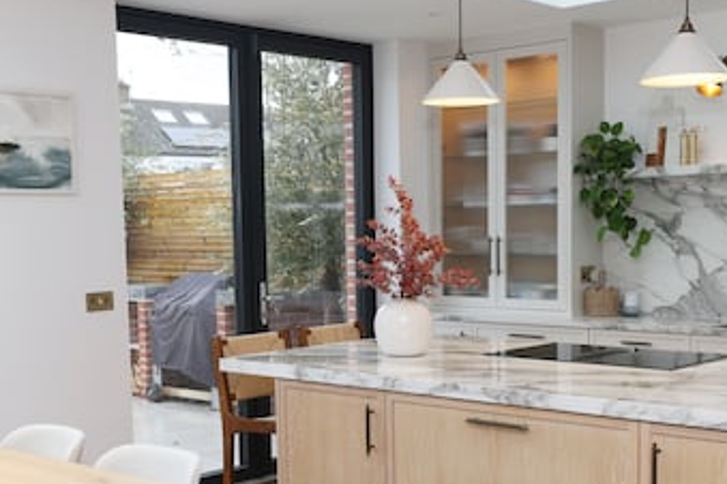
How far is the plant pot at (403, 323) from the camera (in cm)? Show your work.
Endpoints: (403, 298), (403, 357)
Real size ≈ 22.0 cm
Apparent size = 357 − 298 = 59 px
Focal length ≈ 1130 px
Depth = focal length × real size / apparent size = 1130 × 22.0 / 59 = 421.4 cm
